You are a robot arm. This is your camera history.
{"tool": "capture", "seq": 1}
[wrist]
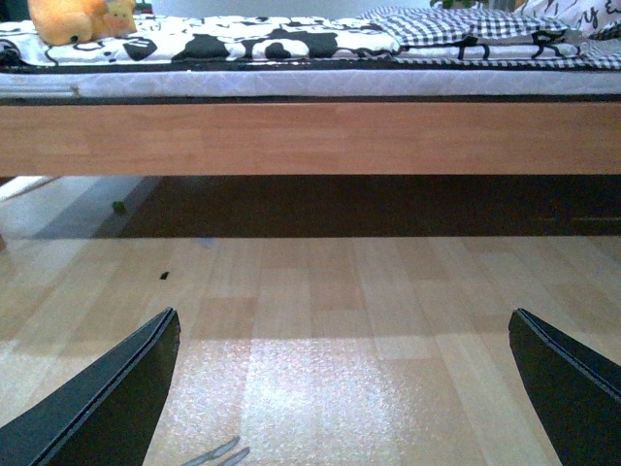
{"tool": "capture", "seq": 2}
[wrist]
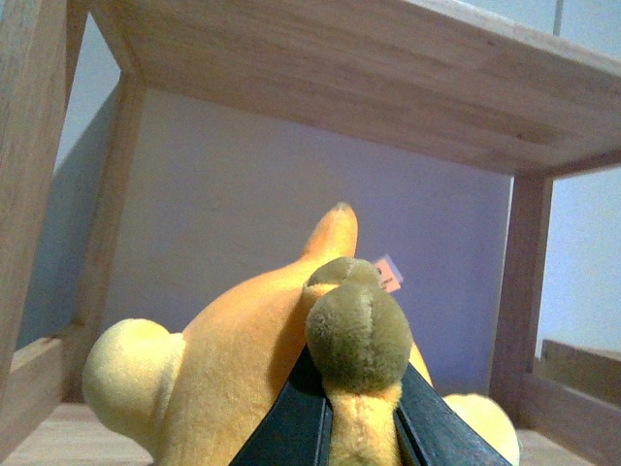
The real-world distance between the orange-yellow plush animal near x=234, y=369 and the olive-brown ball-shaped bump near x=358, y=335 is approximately 6.2 cm.
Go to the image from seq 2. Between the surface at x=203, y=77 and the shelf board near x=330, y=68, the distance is 14.9 cm.
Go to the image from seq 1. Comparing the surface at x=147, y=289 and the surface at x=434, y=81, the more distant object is the surface at x=147, y=289.
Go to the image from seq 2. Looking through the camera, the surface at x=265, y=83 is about 41.8 cm away.
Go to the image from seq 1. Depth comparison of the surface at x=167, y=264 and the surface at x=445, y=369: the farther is the surface at x=167, y=264.
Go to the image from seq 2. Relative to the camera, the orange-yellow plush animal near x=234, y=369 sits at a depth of 11.9 cm.
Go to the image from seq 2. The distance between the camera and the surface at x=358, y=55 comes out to 34.0 cm.
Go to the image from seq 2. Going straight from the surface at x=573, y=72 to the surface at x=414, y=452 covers 37.4 cm.
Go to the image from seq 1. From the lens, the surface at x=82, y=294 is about 95.8 cm away.
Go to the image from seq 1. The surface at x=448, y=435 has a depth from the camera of 63.3 cm.
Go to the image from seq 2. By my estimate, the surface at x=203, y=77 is 42.4 cm from the camera.
